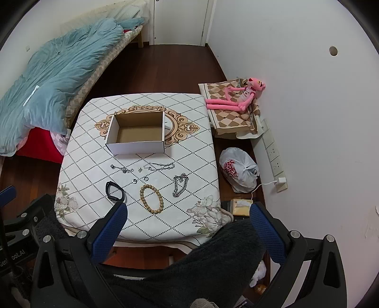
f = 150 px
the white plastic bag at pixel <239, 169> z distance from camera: 763 mm
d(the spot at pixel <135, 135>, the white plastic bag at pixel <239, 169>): 554 mm
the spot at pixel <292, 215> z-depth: 549 mm
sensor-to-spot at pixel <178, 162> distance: 457 mm
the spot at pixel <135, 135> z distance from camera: 482 mm
